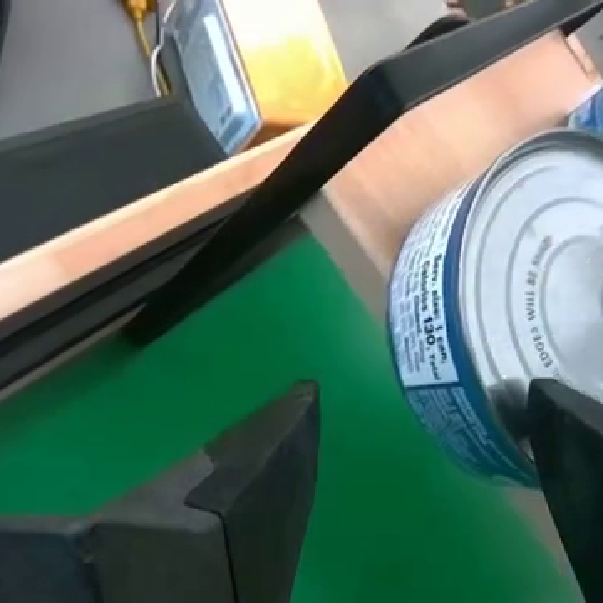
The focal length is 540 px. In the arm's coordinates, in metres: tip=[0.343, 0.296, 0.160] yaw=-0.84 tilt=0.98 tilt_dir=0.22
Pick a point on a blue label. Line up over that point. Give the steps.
Blue label: pixel (443, 335)
Where the gripper would land: (426, 401)
Gap right in the picture ≈ -0.003 m
Gap up in the picture ≈ 0.010 m
Picture right, in the arm's axes = (cos(yaw), sin(yaw)) = (cos(-0.84), sin(-0.84)) = (0.667, -0.745)
Picture up, in the arm's axes = (-sin(yaw), cos(yaw)) = (0.745, 0.667)
Move = gap right × picture right + gap up × picture up = -0.003 × (0.667, -0.745) + 0.010 × (0.745, 0.667) = (0.005, 0.009) m
Goal = tip + move = (0.343, 0.296) + (0.005, 0.009) = (0.348, 0.305) m
Length of the move = √(0.005² + 0.009²) = 0.010 m
Lined up already (within 0.02 m)? 0.010 < 0.02, so yes
